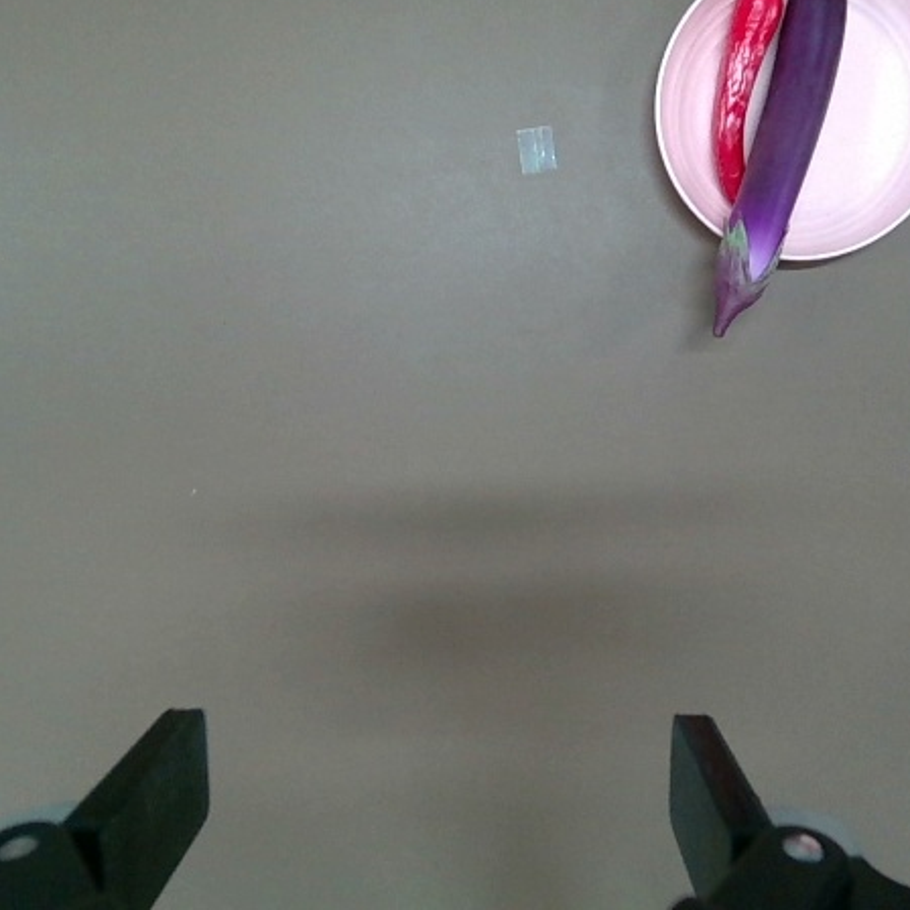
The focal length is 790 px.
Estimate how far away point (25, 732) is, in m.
0.61
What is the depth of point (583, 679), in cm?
58.8
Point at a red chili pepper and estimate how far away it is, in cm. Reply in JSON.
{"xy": [758, 11], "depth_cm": 49.6}
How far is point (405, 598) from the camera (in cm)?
58.4
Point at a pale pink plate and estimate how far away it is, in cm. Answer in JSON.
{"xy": [894, 108], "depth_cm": 52.4}
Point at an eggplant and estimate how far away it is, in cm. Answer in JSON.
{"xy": [785, 139], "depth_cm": 48.5}
